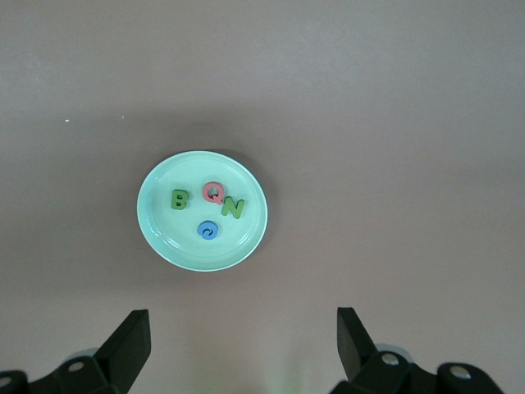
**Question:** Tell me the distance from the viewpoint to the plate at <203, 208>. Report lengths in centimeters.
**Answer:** about 50.5 cm

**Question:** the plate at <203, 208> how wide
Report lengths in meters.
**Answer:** about 0.196 m

